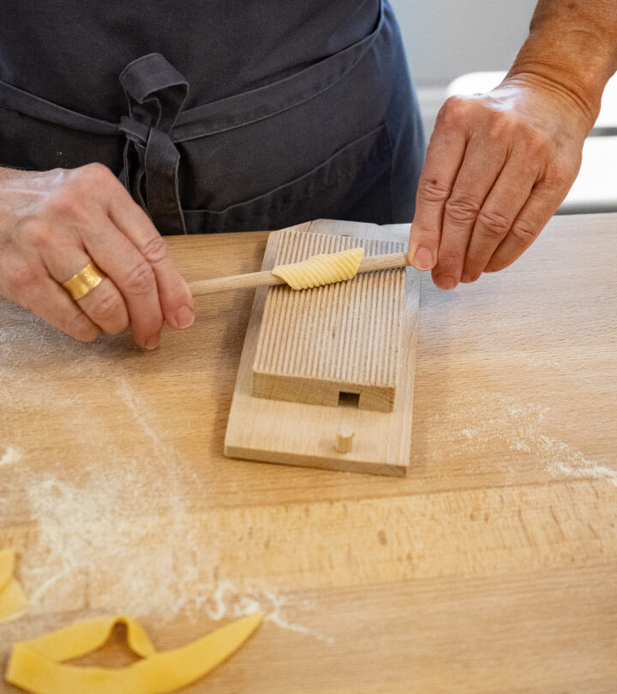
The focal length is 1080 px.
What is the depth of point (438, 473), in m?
0.552
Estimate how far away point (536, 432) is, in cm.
57.3
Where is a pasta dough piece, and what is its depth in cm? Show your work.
Position in the image: (320, 269)
Edge pixels: (273, 274), (361, 260)
Span in the image = √((361 − 273)² + (274 − 260)²) = 89 px
True span ≈ 4.9 cm
Distance from the camera = focal length × true span / span in the image = 1080 × 4.9 / 89 = 59.5 cm
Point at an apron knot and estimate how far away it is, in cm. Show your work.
Position in the image: (153, 139)
Edge pixels: (148, 55), (162, 233)
Span in the image = √((162 − 148)² + (233 − 55)²) = 179 px
True span ≈ 10.8 cm
Distance from the camera = focal length × true span / span in the image = 1080 × 10.8 / 179 = 65.2 cm
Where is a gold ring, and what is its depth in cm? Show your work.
Position in the image: (84, 281)
Edge pixels: (68, 293), (99, 270)
Span in the image = √((99 − 68)² + (293 − 270)²) = 39 px
True span ≈ 2.0 cm
Distance from the camera = focal length × true span / span in the image = 1080 × 2.0 / 39 = 55.4 cm
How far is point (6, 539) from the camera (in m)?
0.522
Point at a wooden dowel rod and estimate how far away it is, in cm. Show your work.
Position in the image: (278, 280)
Edge pixels: (190, 287), (408, 258)
Span in the image = √((408 − 190)² + (287 − 258)²) = 220 px
True span ≈ 12.4 cm
Distance from the camera = focal length × true span / span in the image = 1080 × 12.4 / 220 = 60.9 cm
